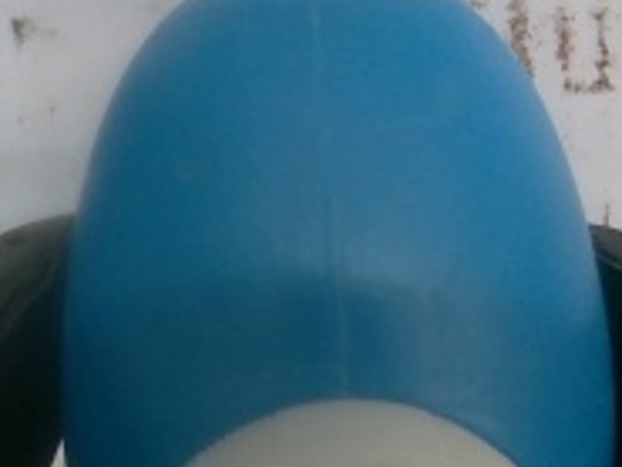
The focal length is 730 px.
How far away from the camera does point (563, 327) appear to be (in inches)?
3.09

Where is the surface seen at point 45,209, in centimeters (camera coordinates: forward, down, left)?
(22.2, -0.7, 8.4)

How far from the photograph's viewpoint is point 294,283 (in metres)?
0.070

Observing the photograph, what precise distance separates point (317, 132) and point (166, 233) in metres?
0.019

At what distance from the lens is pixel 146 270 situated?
2.89 inches

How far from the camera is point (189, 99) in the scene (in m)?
0.079

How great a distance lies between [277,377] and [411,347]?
1.3 cm

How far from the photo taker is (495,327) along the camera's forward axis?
0.240 ft

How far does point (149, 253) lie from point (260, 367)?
17 mm

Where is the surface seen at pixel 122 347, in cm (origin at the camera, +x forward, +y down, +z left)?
(7.3, 1.2, 1.9)

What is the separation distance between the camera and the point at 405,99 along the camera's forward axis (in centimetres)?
8.0

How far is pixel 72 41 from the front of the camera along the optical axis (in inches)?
8.28

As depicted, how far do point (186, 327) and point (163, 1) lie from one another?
0.161 meters

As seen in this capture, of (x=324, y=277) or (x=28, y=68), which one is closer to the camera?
(x=324, y=277)

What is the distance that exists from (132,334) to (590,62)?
7.37 inches

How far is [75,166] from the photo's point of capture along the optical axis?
0.720 feet

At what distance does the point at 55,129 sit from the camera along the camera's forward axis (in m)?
0.217

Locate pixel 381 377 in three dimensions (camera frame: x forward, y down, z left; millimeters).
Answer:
(68, 13, -6)

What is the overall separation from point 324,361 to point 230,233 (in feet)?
0.051

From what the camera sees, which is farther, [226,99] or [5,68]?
[5,68]

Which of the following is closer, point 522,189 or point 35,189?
point 522,189
